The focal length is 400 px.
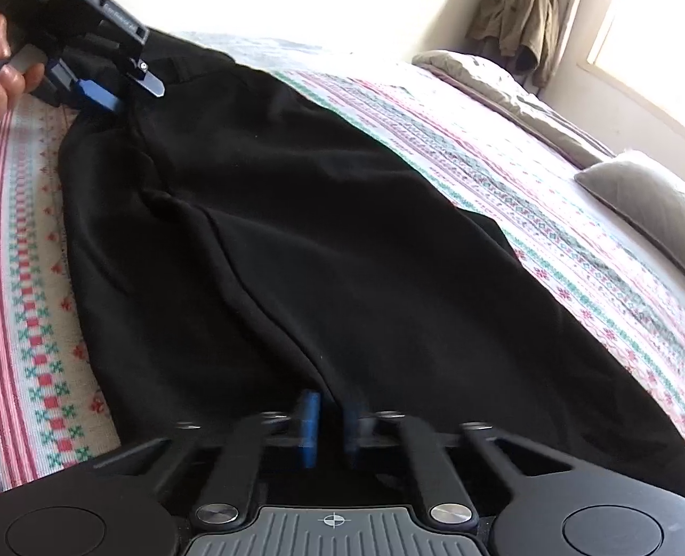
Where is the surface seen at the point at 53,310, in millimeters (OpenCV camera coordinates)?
(-135, 13, 148)

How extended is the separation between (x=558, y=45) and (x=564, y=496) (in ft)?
8.152

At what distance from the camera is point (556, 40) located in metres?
1.713

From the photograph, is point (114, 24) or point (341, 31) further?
point (341, 31)

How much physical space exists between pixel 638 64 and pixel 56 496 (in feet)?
8.695

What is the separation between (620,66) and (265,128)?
95.49 inches

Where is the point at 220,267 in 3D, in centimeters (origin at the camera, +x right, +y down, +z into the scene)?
(-5.3, -0.5, 16.5)

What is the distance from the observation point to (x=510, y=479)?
0.061m

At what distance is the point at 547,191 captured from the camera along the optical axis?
54.3 centimetres

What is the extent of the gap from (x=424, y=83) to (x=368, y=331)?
910 mm

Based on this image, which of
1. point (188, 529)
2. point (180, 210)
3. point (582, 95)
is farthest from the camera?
point (582, 95)

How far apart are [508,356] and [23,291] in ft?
0.813

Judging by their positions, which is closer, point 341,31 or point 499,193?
point 499,193

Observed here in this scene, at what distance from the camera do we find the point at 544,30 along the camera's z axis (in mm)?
1656

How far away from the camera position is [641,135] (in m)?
1.626

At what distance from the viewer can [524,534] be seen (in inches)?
1.82

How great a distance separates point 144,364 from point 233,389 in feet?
0.116

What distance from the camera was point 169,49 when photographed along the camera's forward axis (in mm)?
402

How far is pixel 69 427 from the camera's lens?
0.378 ft

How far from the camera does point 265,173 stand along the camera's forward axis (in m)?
0.243

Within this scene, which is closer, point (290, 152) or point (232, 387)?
point (232, 387)

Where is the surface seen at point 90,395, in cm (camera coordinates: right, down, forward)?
(-10.0, 4.5, 12.8)

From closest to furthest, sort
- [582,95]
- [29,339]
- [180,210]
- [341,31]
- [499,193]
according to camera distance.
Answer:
[29,339] → [180,210] → [499,193] → [341,31] → [582,95]
